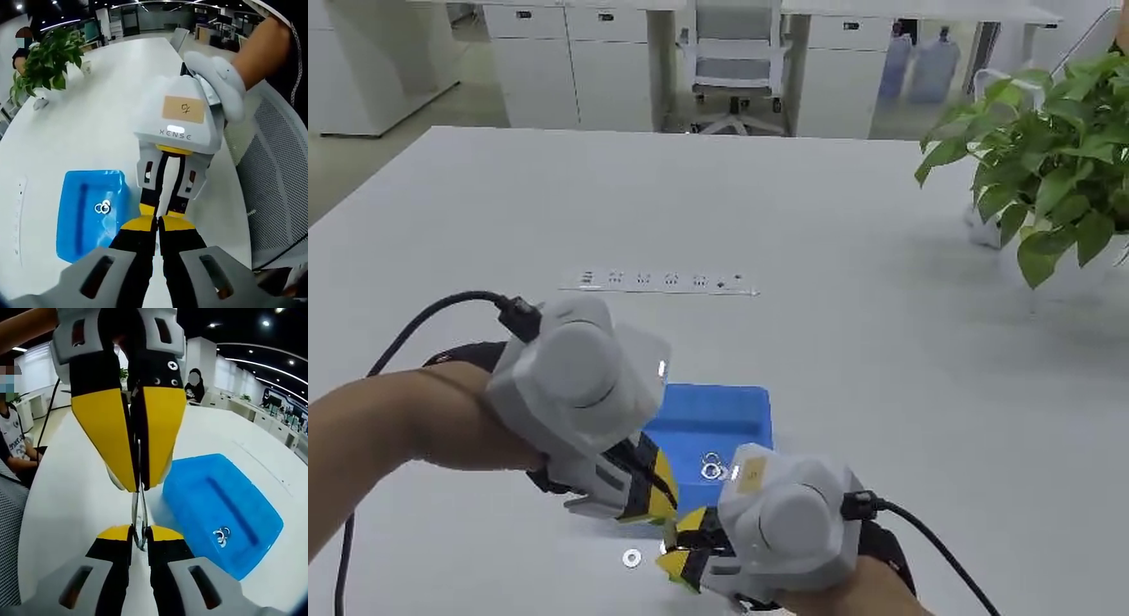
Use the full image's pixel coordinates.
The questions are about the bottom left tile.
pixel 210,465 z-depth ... 22.4 centimetres
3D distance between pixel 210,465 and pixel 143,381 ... 20.6 centimetres
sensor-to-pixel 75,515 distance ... 15.1 centimetres
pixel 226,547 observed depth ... 13.3 centimetres
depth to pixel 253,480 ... 25.4 centimetres
